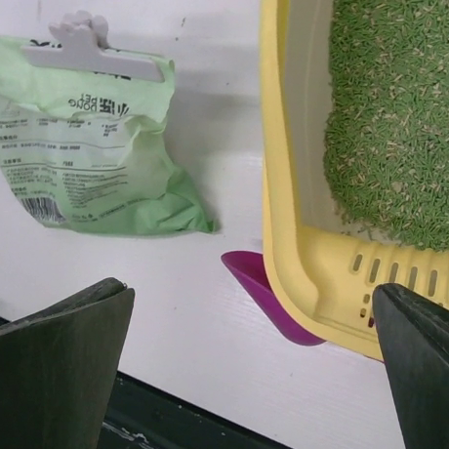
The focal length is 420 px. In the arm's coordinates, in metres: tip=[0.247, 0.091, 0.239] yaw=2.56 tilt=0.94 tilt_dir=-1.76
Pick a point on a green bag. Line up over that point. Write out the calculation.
Green bag: pixel (73, 124)
Going straight down, the gripper lands at: (357, 254)
Error right in the image ≈ -0.269 m
Error up in the image ≈ 0.110 m
Image right, in the arm's axes = (cos(yaw), sin(yaw)) = (cos(2.56), sin(2.56)) = (-0.836, 0.549)
Image up, in the arm's axes = (-sin(yaw), cos(yaw)) = (-0.549, -0.836)
Move = error right · image right + error up · image up = -0.269 · (-0.836, 0.549) + 0.110 · (-0.549, -0.836) = (0.164, -0.240) m
Target = tip + move = (0.247, 0.091) + (0.164, -0.240) = (0.411, -0.149) m
Length of the move = √(0.164² + (-0.240)²) = 0.291 m
Lined up already (within 0.02 m)? 0.291 ≥ 0.02, so no
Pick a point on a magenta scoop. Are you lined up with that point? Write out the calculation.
Magenta scoop: pixel (242, 263)
Going straight down, the gripper lands at: (357, 254)
Error right in the image ≈ -0.112 m
Error up in the image ≈ -0.016 m
Image right, in the arm's axes = (cos(yaw), sin(yaw)) = (cos(2.56), sin(2.56)) = (-0.836, 0.549)
Image up, in the arm's axes = (-sin(yaw), cos(yaw)) = (-0.549, -0.836)
Move = error right · image right + error up · image up = -0.112 · (-0.836, 0.549) + (-0.016) · (-0.549, -0.836) = (0.102, -0.048) m
Target = tip + move = (0.247, 0.091) + (0.102, -0.048) = (0.349, 0.043) m
Length of the move = √(0.102² + (-0.048)²) = 0.113 m
Lined up (within 0.02 m)? 0.113 ≥ 0.02, so no
